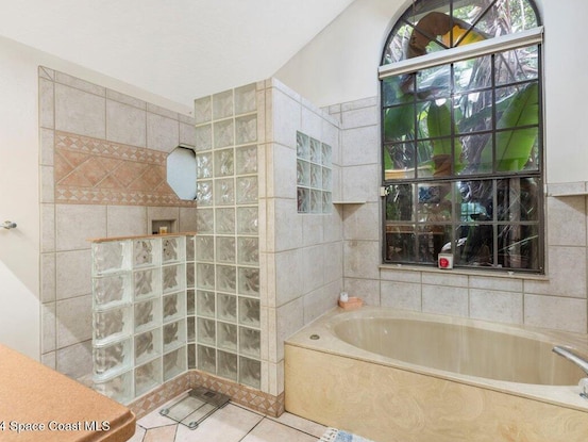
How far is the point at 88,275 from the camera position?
6.88ft

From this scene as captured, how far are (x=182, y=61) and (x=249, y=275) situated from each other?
5.56 ft

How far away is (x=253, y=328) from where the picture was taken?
1877mm

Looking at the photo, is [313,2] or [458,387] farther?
[313,2]

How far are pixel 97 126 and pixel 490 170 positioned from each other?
2.78 meters

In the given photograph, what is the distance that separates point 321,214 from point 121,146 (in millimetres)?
1560

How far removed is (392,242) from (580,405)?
4.73 ft

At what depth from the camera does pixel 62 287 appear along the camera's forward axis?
198 cm

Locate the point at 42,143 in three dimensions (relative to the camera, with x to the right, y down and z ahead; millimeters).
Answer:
(-1527, -471, 1892)

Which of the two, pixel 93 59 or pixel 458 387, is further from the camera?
pixel 93 59

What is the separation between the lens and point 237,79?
8.76 feet

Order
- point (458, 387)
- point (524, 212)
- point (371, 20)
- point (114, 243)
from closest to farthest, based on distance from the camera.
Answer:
point (458, 387) → point (114, 243) → point (524, 212) → point (371, 20)

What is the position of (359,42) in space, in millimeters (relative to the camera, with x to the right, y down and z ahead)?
(555, -1491, 2480)

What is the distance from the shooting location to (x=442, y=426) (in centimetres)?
143

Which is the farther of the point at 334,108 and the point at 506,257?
the point at 334,108

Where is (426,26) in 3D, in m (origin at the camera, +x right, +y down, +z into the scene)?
(1.07, -1.55, 2.35)

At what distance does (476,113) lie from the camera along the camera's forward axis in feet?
7.02

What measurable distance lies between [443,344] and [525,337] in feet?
1.63

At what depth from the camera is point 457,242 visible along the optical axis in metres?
2.23

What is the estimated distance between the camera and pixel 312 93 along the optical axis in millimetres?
2702

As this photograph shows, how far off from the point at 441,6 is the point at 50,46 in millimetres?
2735

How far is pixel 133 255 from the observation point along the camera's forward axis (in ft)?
5.84

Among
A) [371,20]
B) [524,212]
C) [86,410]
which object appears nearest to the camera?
[86,410]
